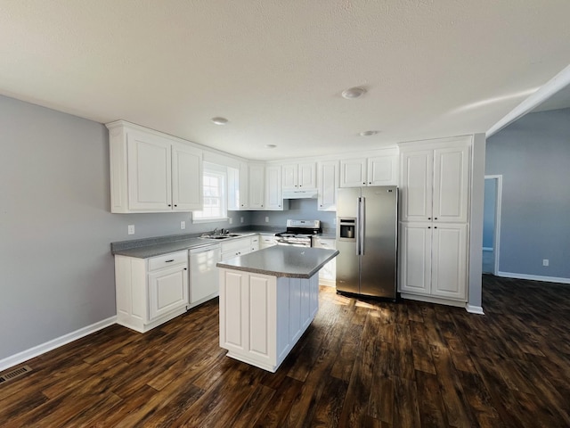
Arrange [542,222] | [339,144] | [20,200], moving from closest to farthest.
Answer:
[20,200] → [339,144] → [542,222]

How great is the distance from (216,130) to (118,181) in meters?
1.28

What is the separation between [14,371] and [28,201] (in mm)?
1484

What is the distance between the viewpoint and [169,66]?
1.63 meters

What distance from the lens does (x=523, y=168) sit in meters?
4.52

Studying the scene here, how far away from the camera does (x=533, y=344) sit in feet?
8.03

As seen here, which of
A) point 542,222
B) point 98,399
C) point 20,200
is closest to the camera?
point 98,399

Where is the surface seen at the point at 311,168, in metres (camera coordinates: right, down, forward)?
(0.50, -0.87, 4.51)

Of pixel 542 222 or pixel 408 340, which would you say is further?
pixel 542 222

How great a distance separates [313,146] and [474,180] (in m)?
2.25

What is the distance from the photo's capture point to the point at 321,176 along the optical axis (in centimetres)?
441

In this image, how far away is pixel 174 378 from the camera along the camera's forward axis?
77.7 inches

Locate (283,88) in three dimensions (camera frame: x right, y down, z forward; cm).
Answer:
(-1, -102, 194)

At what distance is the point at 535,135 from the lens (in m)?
4.42

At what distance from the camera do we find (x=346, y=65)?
161 centimetres

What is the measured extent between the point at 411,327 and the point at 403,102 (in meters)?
2.47

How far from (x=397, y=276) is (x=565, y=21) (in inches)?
123

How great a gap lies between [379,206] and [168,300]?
312cm

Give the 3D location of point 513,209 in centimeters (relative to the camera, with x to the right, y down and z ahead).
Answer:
(441, -9, 460)

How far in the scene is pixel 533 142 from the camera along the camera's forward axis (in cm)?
444

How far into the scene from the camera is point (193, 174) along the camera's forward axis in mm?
3588

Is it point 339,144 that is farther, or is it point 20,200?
point 339,144

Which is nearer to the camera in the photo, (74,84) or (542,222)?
(74,84)
